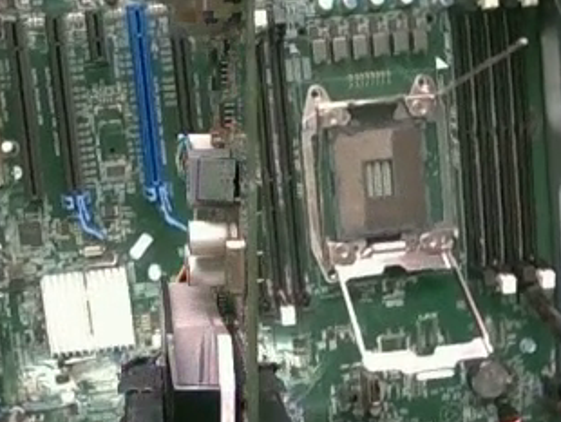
### Give me the depth of the gpu near (198,408).
Approximately 120 mm

### Need to know the nearer one: the spot at pixel (219,276) or the motherboard near (91,191).
The spot at pixel (219,276)

### camera to the spot at pixel (560,258) distance pls
Approximately 405 mm

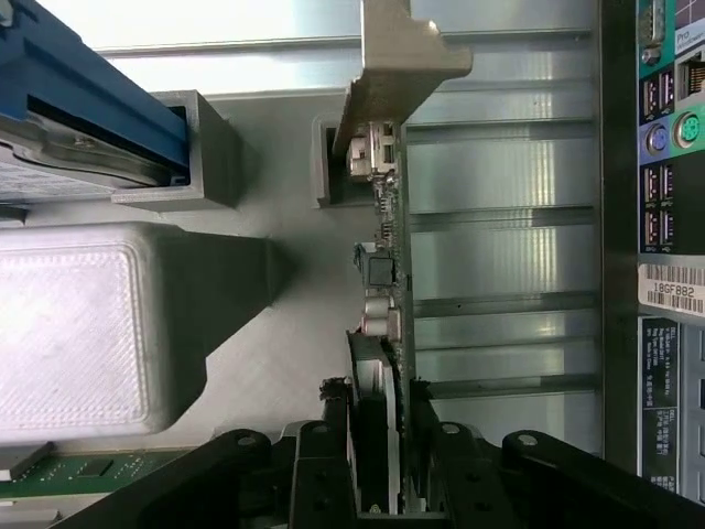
### Give me the depth of the spot at pixel (508,353).
Approximately 203 mm

### Need to know the nearer one: the spot at pixel (350,315) or the spot at pixel (39,46).
The spot at pixel (39,46)

### camera to the spot at pixel (524,466) distance pls
Approximately 95 mm

